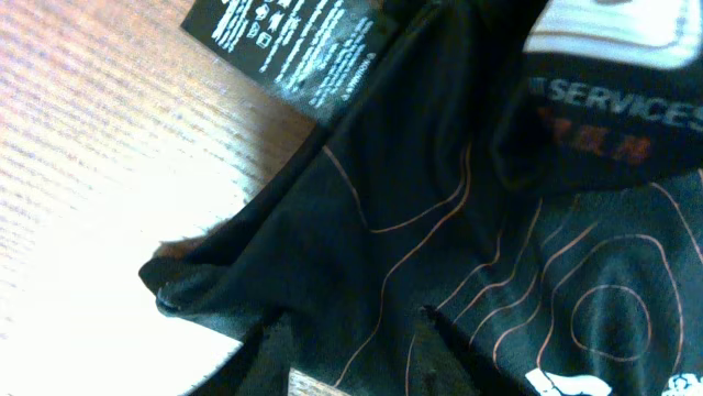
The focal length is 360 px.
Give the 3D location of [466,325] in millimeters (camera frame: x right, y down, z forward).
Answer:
(34, 38, 108)

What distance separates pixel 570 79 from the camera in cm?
7.6

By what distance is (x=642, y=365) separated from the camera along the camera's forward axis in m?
0.11

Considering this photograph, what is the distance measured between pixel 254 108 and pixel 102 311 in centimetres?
7.9

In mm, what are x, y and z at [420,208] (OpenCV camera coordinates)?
(19, 3, 103)

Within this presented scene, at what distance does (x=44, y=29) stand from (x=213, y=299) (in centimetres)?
8.3

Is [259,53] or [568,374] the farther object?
[568,374]

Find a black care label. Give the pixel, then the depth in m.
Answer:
[288,44], 0.090 m

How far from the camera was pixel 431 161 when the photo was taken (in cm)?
9.8

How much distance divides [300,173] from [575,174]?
7.0 cm

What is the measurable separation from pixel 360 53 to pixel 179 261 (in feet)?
0.26

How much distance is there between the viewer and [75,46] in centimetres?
9.2

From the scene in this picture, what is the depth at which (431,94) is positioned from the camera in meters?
0.09

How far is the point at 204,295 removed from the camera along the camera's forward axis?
10.3 centimetres

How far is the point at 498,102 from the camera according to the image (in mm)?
91

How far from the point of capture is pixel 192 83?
9.6 cm

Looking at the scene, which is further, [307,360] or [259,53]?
[307,360]
